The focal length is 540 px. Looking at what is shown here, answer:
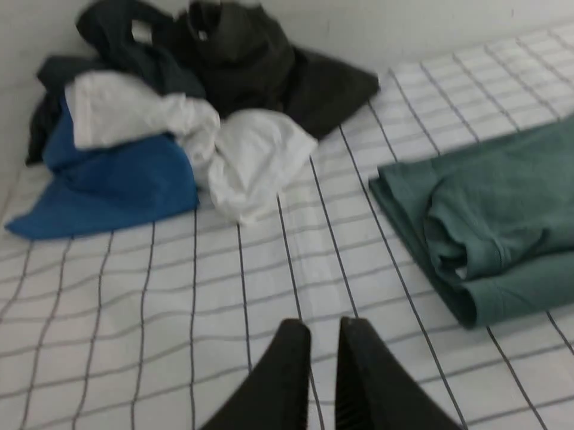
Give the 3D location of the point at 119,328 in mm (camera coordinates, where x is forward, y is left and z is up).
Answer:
(483, 147, -100)

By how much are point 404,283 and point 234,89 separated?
0.318 meters

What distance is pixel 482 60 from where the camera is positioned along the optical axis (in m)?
0.731

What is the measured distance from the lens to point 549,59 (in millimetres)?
704

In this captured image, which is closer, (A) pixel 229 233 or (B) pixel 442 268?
(B) pixel 442 268

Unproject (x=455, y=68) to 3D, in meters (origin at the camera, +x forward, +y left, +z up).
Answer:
(0.725, -0.228, 0.198)

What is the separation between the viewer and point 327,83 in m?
0.654

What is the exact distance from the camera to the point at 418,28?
776 mm

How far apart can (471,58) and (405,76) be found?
97 millimetres

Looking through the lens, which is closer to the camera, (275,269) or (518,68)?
(275,269)

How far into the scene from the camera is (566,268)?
395mm

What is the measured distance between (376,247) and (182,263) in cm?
19.1

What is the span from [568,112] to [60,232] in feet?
1.912

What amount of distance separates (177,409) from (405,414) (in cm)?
36.2

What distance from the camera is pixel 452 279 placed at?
424 mm

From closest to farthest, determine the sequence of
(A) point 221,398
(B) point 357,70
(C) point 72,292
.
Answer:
(A) point 221,398
(C) point 72,292
(B) point 357,70

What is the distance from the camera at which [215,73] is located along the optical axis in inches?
24.95

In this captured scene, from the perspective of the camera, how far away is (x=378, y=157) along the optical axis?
60.4 cm

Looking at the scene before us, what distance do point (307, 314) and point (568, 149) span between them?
0.293 meters

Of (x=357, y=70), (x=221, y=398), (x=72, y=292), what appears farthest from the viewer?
(x=357, y=70)

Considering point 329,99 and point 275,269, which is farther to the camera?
point 329,99

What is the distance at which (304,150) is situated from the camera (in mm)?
616

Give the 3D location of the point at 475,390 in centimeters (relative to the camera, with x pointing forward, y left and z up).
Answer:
(36.7, -13.0, -12.2)
